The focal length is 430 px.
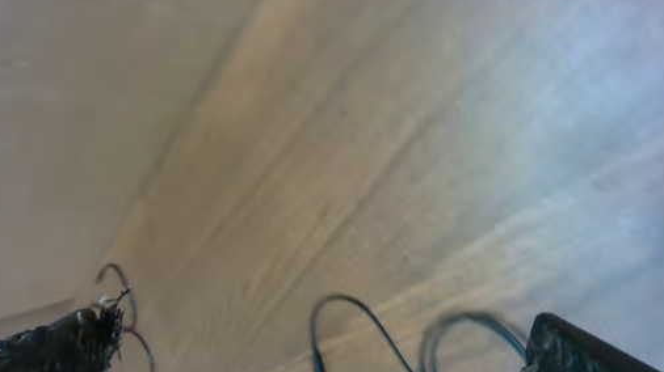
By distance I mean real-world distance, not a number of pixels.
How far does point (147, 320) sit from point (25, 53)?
0.527 metres

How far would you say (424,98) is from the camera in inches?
15.60

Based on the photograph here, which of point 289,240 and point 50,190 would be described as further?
point 50,190

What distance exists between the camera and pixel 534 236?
353 millimetres

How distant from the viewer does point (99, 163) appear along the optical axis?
618mm

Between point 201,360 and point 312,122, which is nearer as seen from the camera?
point 312,122

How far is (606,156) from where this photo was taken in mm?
315

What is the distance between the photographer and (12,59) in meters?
0.412

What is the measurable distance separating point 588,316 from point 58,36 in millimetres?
546

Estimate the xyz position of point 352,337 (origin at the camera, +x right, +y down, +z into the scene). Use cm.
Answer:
(2.3, 17.1, 48.5)

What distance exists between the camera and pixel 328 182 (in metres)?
0.478

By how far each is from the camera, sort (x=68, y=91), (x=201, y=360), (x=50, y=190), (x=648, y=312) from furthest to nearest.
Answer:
1. (x=201, y=360)
2. (x=50, y=190)
3. (x=68, y=91)
4. (x=648, y=312)

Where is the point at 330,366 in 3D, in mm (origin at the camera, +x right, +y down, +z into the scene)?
(-2, 215, 512)

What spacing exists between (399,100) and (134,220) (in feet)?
1.870

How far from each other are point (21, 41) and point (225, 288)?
393 millimetres

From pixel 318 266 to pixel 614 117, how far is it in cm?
32.8

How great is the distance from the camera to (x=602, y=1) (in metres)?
0.304

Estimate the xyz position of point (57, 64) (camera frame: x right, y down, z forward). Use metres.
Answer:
(-0.295, -0.130, 0.444)

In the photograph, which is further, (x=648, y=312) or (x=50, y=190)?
(x=50, y=190)

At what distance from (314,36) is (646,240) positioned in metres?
0.355

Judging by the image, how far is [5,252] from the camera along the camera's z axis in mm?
684

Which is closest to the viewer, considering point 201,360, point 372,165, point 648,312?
point 648,312

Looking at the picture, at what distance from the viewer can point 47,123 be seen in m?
0.505
